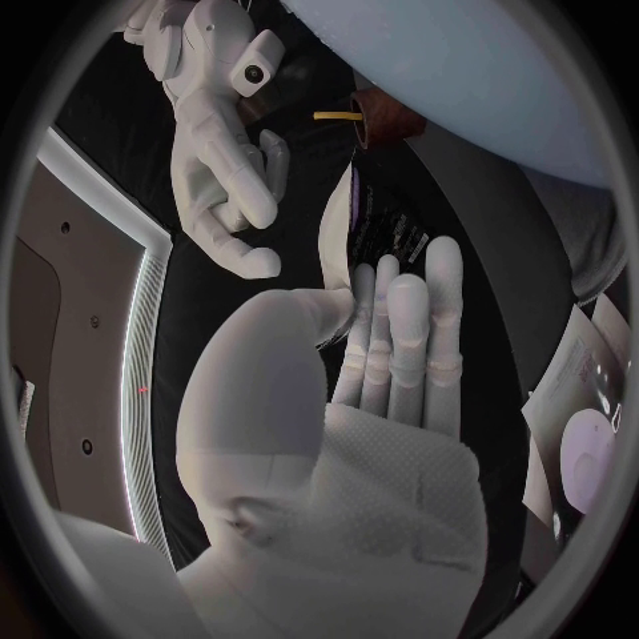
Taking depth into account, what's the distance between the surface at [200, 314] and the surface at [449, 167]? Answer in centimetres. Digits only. 101.2
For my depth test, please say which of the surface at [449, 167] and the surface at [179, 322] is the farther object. surface at [179, 322]
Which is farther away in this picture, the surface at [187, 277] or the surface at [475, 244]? surface at [187, 277]
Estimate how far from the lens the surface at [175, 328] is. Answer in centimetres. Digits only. 86.3
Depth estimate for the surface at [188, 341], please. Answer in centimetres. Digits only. 78.5
